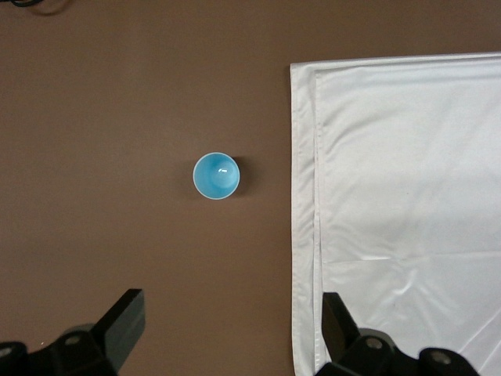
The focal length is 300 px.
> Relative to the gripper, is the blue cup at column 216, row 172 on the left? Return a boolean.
true
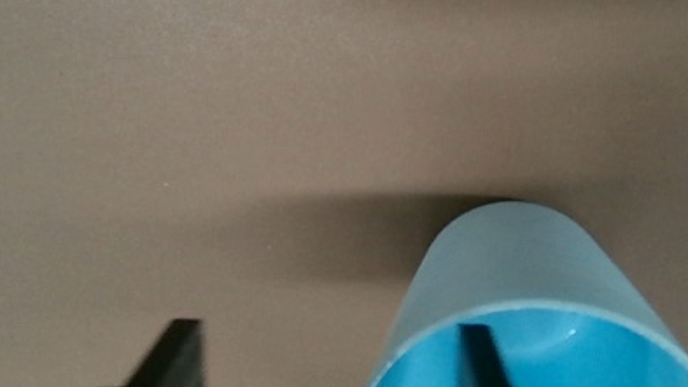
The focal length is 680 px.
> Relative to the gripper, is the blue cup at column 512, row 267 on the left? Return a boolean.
false
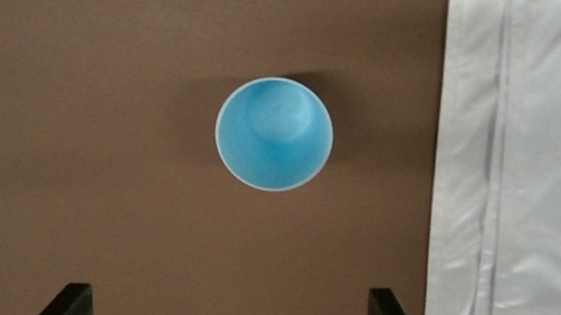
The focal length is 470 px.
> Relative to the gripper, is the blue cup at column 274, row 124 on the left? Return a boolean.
false
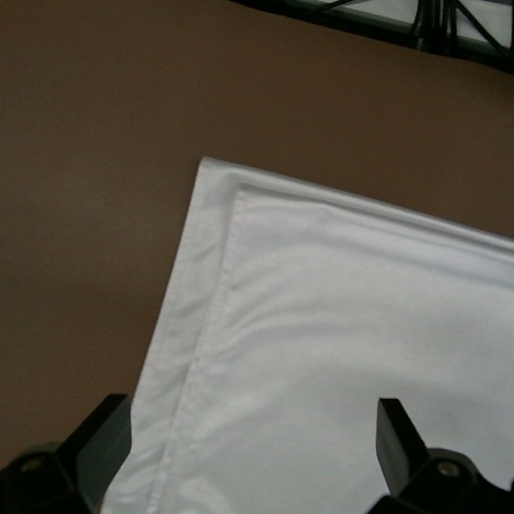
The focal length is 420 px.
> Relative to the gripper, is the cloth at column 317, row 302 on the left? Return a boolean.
false
